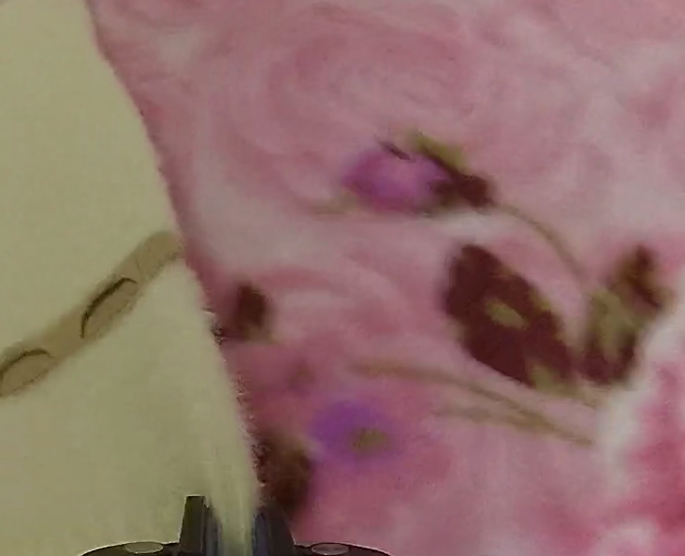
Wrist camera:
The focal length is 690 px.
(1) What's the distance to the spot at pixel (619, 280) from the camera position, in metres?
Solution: 0.189 metres, roughly.
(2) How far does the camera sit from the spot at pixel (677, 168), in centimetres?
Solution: I'd say 20.4 centimetres.
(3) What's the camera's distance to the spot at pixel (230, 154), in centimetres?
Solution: Approximately 23.8 centimetres.
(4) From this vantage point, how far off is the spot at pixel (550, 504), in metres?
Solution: That's 0.163 metres.
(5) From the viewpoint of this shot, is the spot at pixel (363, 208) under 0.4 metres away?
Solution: yes
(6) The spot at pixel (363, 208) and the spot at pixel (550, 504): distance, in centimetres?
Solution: It's about 10.4 centimetres.
